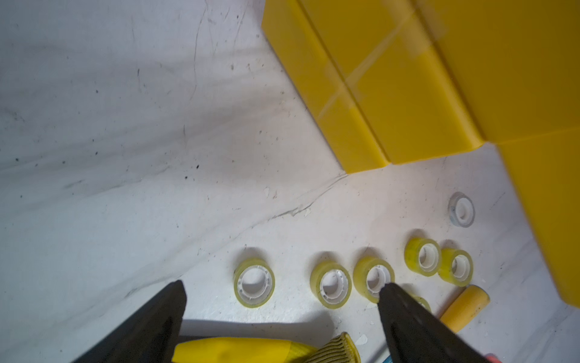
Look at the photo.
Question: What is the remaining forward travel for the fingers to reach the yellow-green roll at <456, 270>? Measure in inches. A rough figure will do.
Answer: Roughly 6 inches.

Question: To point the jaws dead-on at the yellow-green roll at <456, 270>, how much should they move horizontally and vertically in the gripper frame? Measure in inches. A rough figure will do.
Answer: Move the gripper 10 inches right and 6 inches down.

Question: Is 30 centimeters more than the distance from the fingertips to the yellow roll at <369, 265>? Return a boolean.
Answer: True

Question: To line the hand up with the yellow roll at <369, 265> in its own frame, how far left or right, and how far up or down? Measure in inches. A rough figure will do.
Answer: To line the gripper up with the yellow roll at <369, 265> in its own frame, it should move 4 inches right and 4 inches down.

